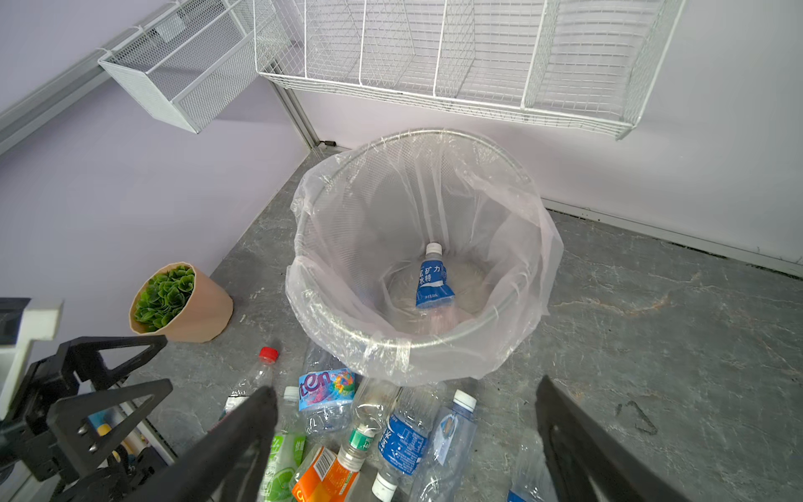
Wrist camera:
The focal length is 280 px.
Query: Give me the width of the light-blue label at (x=402, y=445), please. Tell me briefly.
Result: I'd estimate 0.060 metres.
Query: camera to the light-blue label at (x=402, y=445) distance pls
Tell me briefly.
Result: Roughly 0.390 metres.
